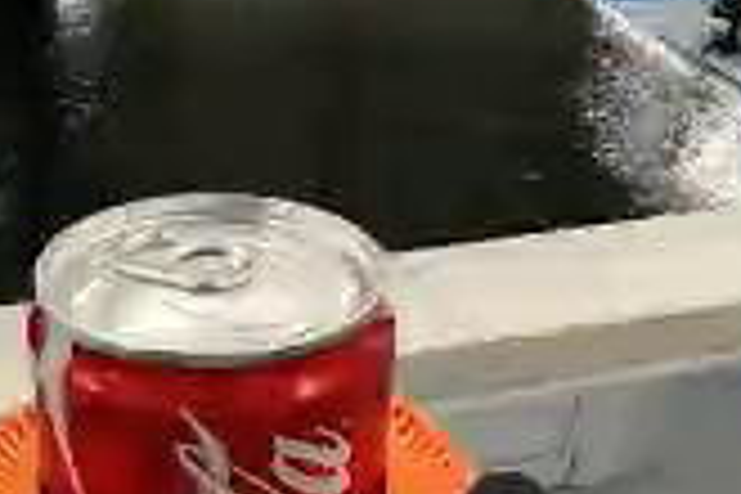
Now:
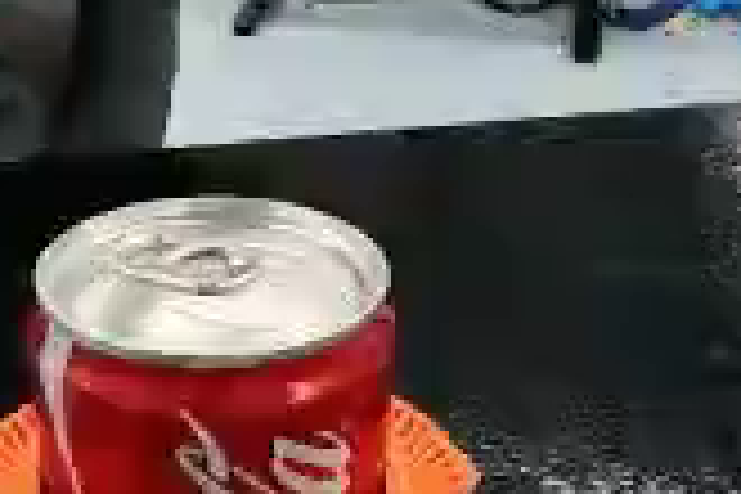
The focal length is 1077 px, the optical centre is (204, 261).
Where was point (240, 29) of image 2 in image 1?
out of view
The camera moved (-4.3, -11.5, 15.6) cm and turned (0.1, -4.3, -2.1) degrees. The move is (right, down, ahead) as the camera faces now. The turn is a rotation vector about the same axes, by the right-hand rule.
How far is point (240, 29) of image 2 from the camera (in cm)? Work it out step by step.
In image 1: out of view, so can't triangulate
Estimated depth ≈ 291.8 cm
